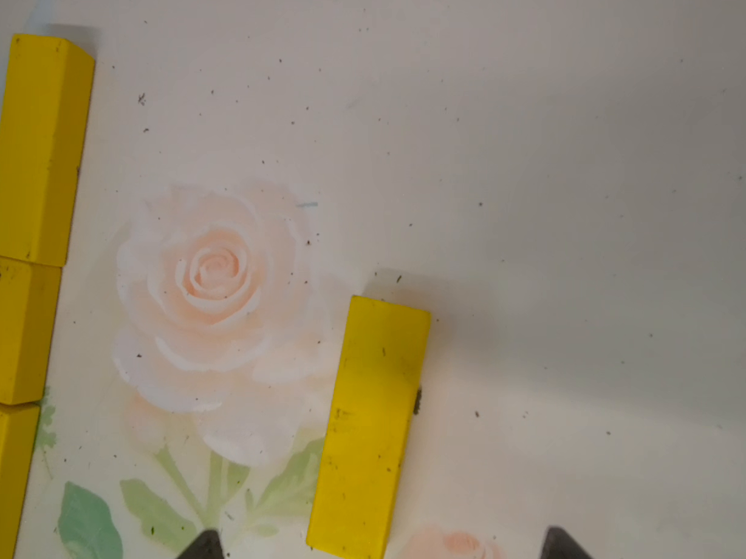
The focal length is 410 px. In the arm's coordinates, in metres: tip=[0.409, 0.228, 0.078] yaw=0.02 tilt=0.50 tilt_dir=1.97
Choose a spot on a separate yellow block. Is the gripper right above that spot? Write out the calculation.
Separate yellow block: at (371, 428)
Spot straight below the gripper: (418, 446)
Offset right in the image ≈ -0.016 m
Offset up in the image ≈ 0.009 m
Image right, in the arm's axes = (cos(yaw), sin(yaw)) = (cos(0.02), sin(0.02)) = (1.000, 0.020)
Image up, in the arm's axes = (-sin(yaw), cos(yaw)) = (-0.020, 1.000)
Move = offset right × image right + offset up × image up = -0.016 × (1.000, 0.020) + 0.009 × (-0.020, 1.000) = (-0.016, 0.009) m
Target = tip + move = (0.409, 0.228) + (-0.016, 0.009) = (0.393, 0.237) m
Length of the move = √((-0.016)² + 0.009²) = 0.018 m
Lined up (within 0.02 m)? 0.018 < 0.02, so yes
